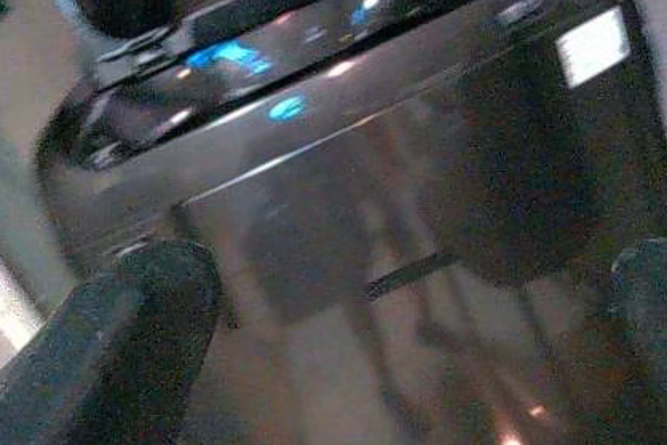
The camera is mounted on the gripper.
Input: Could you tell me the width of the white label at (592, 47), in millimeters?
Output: 48 millimeters
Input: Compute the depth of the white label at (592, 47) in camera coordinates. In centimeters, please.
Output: 58.4 centimeters
